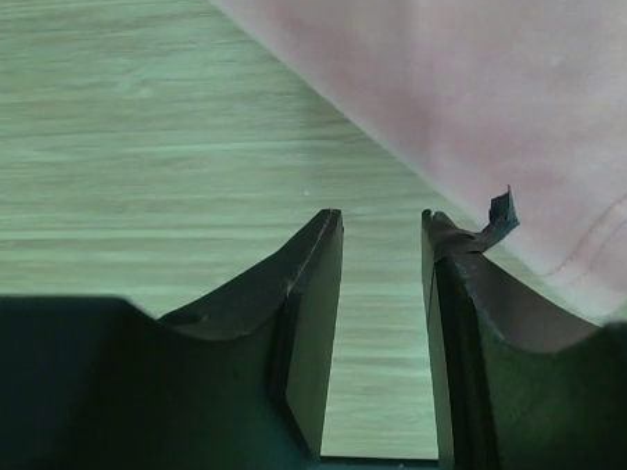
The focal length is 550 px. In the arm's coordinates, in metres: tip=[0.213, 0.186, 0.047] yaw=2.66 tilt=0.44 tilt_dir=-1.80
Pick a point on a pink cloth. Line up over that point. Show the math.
Pink cloth: pixel (580, 17)
Where the gripper would land: (395, 167)
Gap right in the image ≈ 0.053 m
Gap up in the image ≈ 0.051 m
Image right, in the arm's axes = (cos(yaw), sin(yaw)) = (cos(2.66), sin(2.66)) = (-0.886, 0.463)
Image up, in the arm's axes = (-sin(yaw), cos(yaw)) = (-0.463, -0.886)
Move = gap right * image right + gap up * image up = 0.053 * (-0.886, 0.463) + 0.051 * (-0.463, -0.886) = (-0.071, -0.021) m
Target = tip + move = (0.213, 0.186) + (-0.071, -0.021) = (0.142, 0.165) m
Length of the move = sqrt((-0.071)^2 + (-0.021)^2) = 0.074 m
Already lined up (within 0.02 m)? 0.074 >= 0.02, so no
